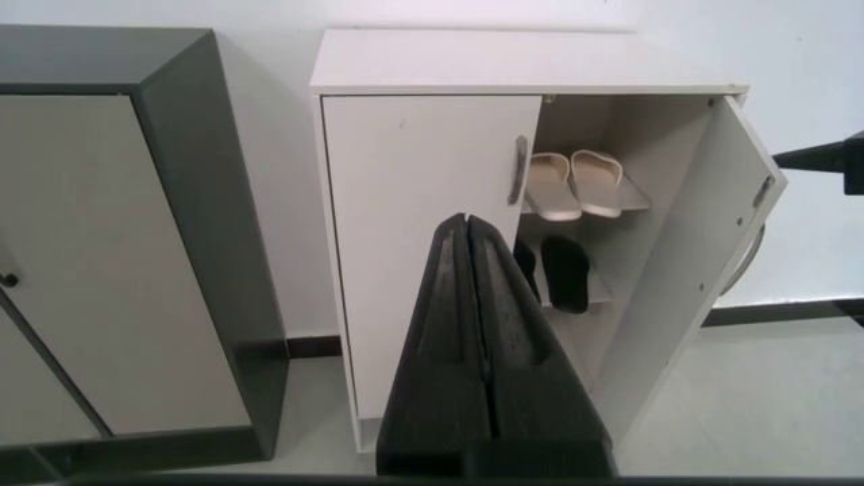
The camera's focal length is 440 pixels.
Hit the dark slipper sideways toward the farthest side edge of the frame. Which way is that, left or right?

left

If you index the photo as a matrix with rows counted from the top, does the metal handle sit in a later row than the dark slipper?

no

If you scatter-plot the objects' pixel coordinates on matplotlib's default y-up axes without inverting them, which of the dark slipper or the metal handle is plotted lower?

the metal handle

